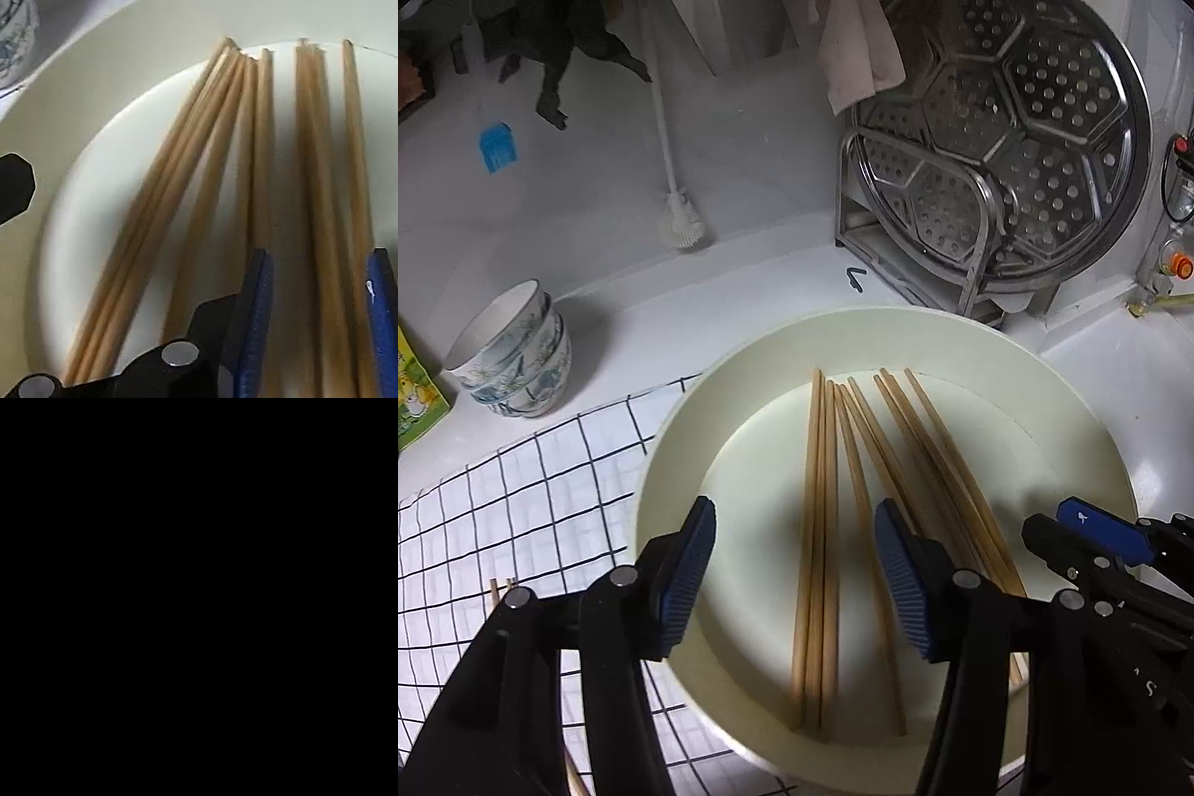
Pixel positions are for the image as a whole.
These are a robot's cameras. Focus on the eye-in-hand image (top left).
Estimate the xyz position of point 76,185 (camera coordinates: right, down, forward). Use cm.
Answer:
(-7.6, -0.7, 28.3)

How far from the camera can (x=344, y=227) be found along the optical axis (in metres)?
0.196

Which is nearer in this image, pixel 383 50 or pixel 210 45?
pixel 383 50

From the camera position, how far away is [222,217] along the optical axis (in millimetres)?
227

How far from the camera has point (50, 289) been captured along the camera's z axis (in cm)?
25.6

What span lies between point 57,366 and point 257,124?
0.166m

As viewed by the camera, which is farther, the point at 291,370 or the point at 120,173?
the point at 120,173

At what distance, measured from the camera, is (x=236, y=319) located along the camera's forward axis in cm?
9.3

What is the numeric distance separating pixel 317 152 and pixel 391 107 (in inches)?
1.75

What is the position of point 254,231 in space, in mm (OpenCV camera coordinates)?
(25, 15, 214)

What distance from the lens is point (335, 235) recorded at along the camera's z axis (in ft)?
0.641

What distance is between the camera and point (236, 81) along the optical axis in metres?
0.261

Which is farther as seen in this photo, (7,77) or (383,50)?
(7,77)

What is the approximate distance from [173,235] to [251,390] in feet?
0.506

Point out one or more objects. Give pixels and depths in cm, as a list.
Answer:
- chopsticks (316, 219): 20.2 cm

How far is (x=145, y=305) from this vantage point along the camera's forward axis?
223 millimetres

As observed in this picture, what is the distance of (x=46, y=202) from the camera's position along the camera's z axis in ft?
0.926

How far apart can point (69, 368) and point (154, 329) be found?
0.051 meters
